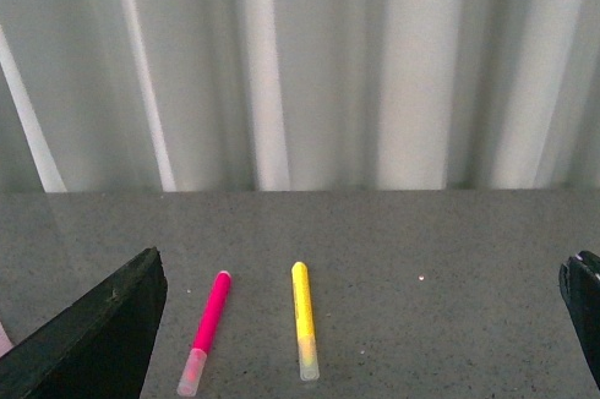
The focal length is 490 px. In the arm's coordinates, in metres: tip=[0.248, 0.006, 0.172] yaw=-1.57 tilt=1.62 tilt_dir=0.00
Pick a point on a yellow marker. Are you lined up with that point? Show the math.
Yellow marker: pixel (304, 312)
Going straight down, the gripper lands: below the image
Gap right in the image: about -0.028 m
Gap up in the image: about 0.258 m
Image right, in the arm's axes = (cos(yaw), sin(yaw)) = (cos(-1.57), sin(-1.57)) = (0.001, -1.000)
Image up, in the arm's axes = (-sin(yaw), cos(yaw)) = (1.000, 0.001)
Move = gap right * image right + gap up * image up = -0.028 * (0.001, -1.000) + 0.258 * (1.000, 0.001) = (0.258, 0.028) m
Target = tip + move = (0.248, 0.006) + (0.258, 0.028) = (0.506, 0.034) m
Distance to move = sqrt(0.258^2 + 0.028^2) = 0.260 m
Lined up (within 0.02 m)? 0.260 >= 0.02, so no
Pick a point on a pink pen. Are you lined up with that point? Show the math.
Pink pen: pixel (195, 365)
Going straight down, the gripper lands: below the image
Gap right in the image: about -0.118 m
Gap up in the image: about 0.204 m
Image right, in the arm's axes = (cos(yaw), sin(yaw)) = (cos(-1.57), sin(-1.57)) = (0.001, -1.000)
Image up, in the arm's axes = (-sin(yaw), cos(yaw)) = (1.000, 0.001)
Move = gap right * image right + gap up * image up = -0.118 * (0.001, -1.000) + 0.204 * (1.000, 0.001) = (0.204, 0.118) m
Target = tip + move = (0.248, 0.006) + (0.204, 0.118) = (0.452, 0.124) m
Distance to move = sqrt(0.204^2 + 0.118^2) = 0.236 m
Lined up (within 0.02 m)? 0.236 >= 0.02, so no
